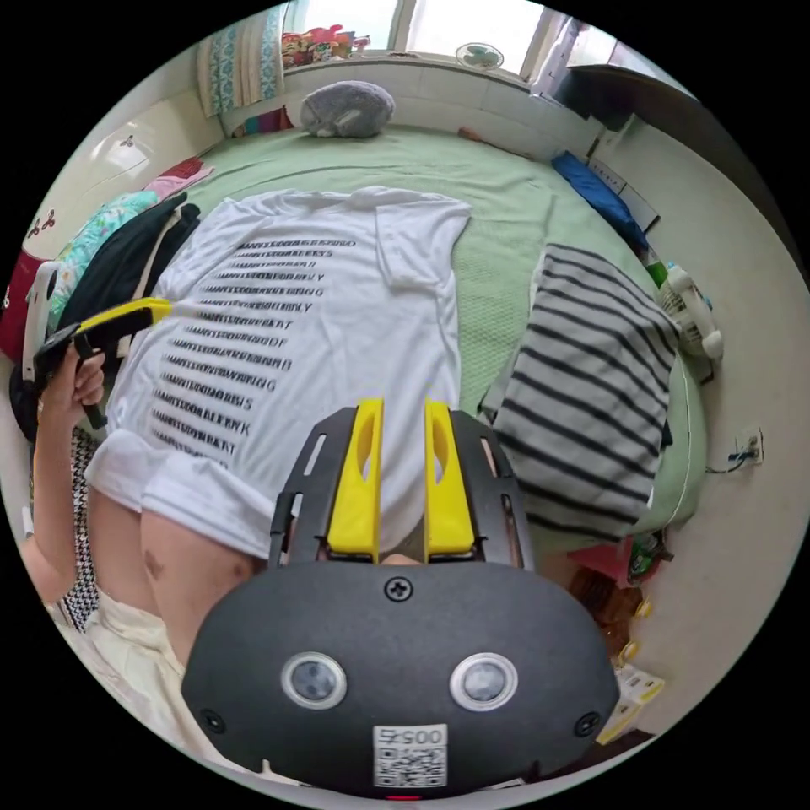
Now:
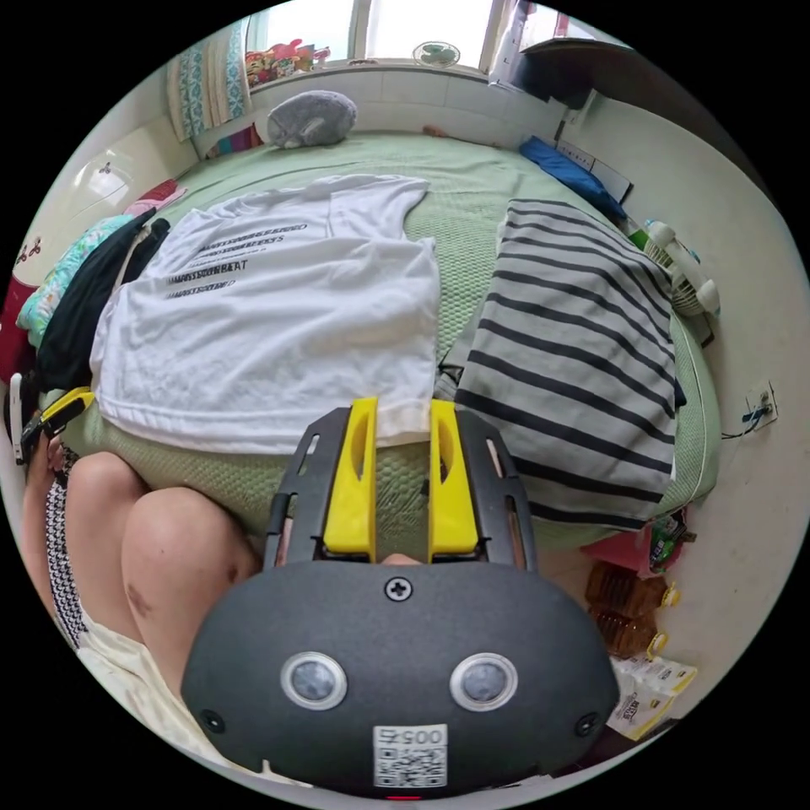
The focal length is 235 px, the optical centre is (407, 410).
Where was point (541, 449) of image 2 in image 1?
[546, 478]
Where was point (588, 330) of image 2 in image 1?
[597, 386]
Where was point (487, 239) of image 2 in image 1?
[523, 281]
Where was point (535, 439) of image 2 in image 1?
[543, 470]
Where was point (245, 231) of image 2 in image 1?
[289, 235]
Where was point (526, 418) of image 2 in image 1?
[539, 454]
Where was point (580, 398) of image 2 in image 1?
[582, 442]
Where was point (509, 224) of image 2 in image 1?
[545, 273]
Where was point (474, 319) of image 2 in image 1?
[508, 366]
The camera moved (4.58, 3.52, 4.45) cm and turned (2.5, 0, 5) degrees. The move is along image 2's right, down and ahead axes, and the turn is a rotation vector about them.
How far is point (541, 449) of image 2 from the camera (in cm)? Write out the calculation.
Match in image 1: (546, 478)
Lens distortion: too large to triangulate
Depth by eye ≈ 15.5 cm
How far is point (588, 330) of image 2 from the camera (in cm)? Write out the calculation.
Match in image 1: (597, 386)
Lens distortion: too large to triangulate
Depth by eye ≈ 16.1 cm
